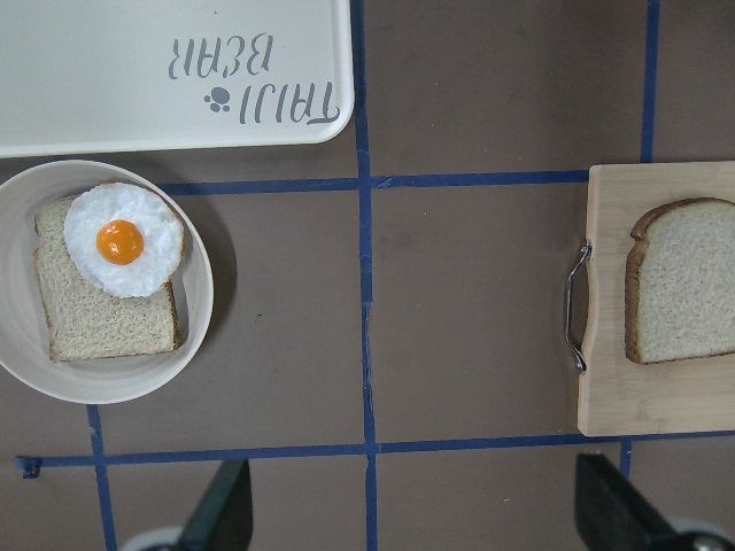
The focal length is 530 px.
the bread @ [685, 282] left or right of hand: right
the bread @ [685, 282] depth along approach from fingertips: 29 centimeters
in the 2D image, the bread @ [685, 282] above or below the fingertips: above
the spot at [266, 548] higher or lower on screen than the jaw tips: lower
